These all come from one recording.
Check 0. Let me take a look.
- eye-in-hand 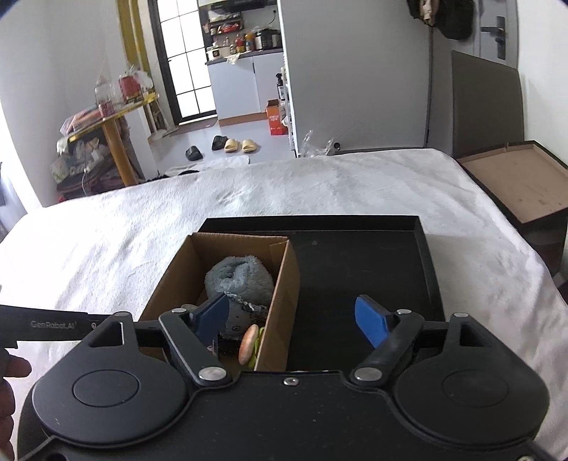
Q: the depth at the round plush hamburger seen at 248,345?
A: Its depth is about 24.3cm.
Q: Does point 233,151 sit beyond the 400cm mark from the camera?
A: no
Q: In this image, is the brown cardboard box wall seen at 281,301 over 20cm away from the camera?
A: yes
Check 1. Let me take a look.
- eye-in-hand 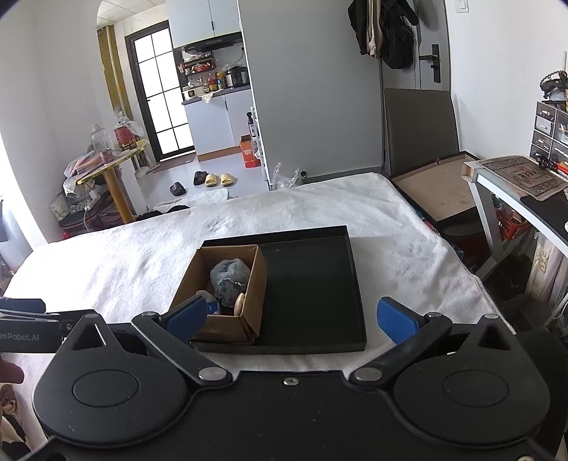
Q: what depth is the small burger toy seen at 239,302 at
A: It's 45.9cm away.
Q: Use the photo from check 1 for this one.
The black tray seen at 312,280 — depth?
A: Depth: 57.0cm.
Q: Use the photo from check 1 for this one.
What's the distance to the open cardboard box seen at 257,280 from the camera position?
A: Maybe 50.4cm.
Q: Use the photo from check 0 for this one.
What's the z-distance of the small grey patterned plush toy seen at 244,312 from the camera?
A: Maybe 28.9cm.
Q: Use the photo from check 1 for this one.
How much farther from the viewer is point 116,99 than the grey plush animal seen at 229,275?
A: I'd say 192.9cm.
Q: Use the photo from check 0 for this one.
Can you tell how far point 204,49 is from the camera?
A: It's 234.9cm away.
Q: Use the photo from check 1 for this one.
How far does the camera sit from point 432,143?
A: Somewhere near 95.2cm.
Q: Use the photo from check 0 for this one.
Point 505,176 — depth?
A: That's 54.0cm.
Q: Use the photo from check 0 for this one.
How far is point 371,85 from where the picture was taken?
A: Roughly 133.9cm.
